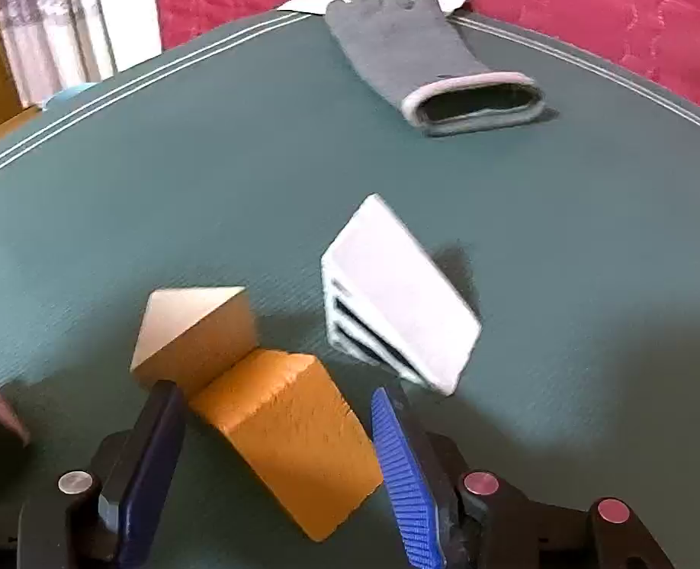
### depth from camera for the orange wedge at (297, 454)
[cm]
roughly 10.8 centimetres

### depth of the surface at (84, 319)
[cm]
roughly 15.6 centimetres

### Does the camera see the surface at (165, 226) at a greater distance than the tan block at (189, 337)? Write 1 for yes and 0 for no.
1

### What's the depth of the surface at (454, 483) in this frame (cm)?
roughly 8.2 centimetres

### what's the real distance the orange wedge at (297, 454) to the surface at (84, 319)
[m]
roughly 0.102 metres

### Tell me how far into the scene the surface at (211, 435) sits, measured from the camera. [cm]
roughly 12.9 centimetres

